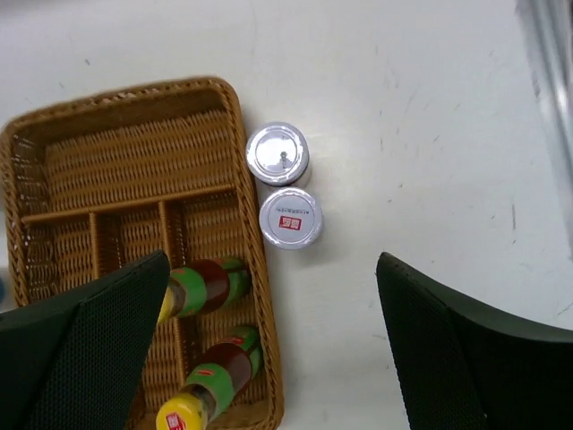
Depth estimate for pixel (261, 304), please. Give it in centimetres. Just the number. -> 37.1
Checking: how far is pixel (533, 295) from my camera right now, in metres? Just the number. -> 0.397
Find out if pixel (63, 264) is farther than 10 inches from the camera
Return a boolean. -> True
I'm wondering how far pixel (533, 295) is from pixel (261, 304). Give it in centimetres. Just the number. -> 31.0
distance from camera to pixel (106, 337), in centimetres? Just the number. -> 9.8
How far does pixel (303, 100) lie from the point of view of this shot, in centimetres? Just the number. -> 43.5
